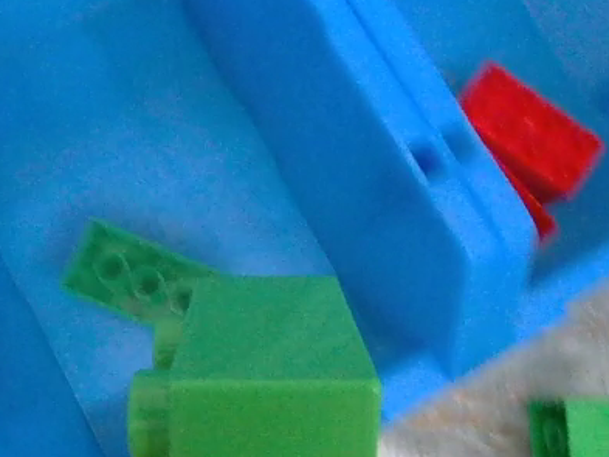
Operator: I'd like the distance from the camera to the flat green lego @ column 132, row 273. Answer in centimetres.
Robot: 23.7
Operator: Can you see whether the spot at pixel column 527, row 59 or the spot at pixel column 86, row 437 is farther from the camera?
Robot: spot at pixel column 527, row 59
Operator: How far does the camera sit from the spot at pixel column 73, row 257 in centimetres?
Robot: 23.5
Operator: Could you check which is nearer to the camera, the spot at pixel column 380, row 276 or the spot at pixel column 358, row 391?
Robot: spot at pixel column 358, row 391
